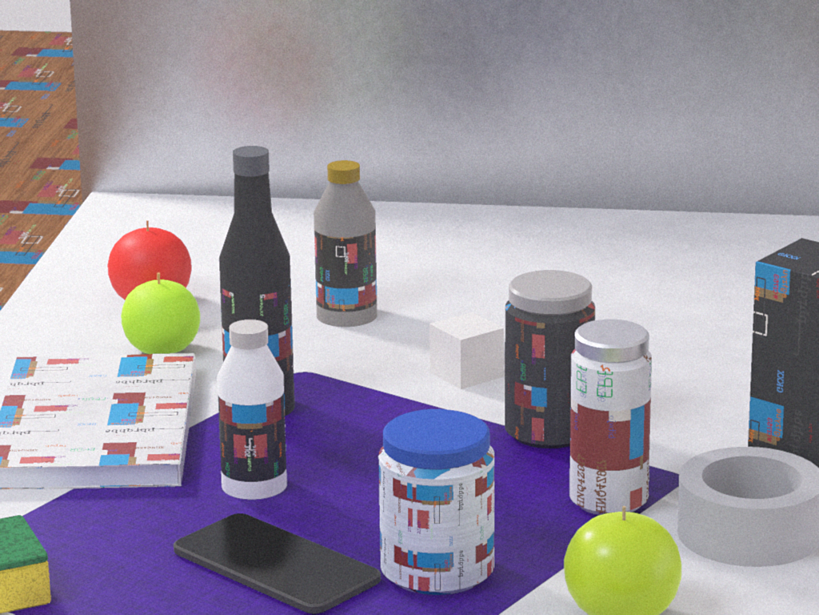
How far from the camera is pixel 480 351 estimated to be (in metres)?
2.211

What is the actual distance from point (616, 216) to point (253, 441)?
744mm

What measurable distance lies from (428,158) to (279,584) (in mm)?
880

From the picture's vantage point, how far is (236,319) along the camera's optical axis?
6.963 feet

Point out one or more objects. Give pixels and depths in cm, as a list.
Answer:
- bottle (257,265): 210.1 cm
- cube (466,350): 220.2 cm

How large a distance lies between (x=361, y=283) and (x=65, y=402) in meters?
0.330

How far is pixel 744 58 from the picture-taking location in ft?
8.429

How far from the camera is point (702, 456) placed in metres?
1.963

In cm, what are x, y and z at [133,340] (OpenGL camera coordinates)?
(-24.8, -3.0, -226.9)

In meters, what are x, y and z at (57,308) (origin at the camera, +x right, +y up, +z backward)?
(-0.334, -0.001, -2.401)

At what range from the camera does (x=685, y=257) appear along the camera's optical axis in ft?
8.237

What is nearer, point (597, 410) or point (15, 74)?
point (597, 410)

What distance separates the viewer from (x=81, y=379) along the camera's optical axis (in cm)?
218.9

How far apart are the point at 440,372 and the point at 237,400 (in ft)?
0.981

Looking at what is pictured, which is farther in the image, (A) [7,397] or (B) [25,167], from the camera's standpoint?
(B) [25,167]

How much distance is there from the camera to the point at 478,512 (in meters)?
1.842

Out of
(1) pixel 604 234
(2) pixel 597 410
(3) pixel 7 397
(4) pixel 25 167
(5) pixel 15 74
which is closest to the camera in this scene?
(2) pixel 597 410

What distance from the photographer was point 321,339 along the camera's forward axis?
2.321 m
